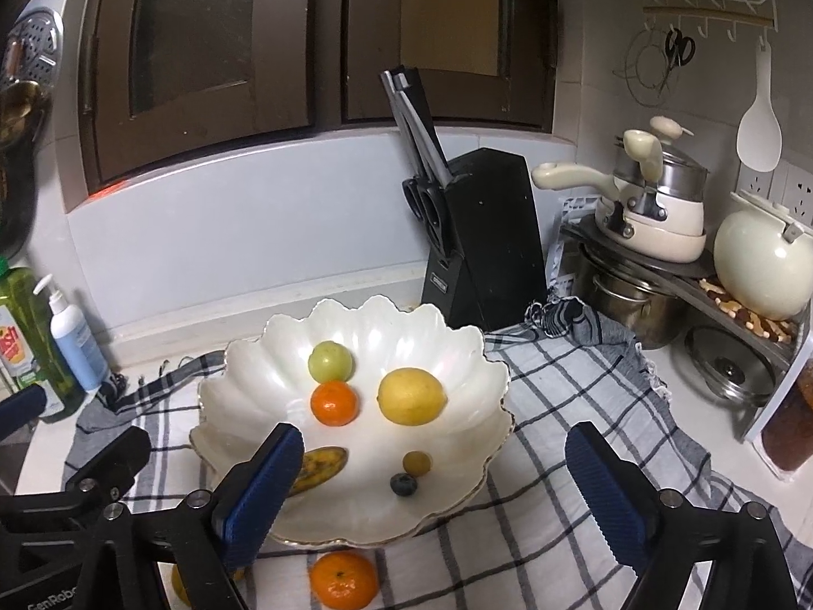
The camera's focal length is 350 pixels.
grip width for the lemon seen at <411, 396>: 60 mm.
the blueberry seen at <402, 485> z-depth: 259 mm.
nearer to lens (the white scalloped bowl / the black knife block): The white scalloped bowl.
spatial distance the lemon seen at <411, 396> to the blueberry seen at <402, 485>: 78 mm.
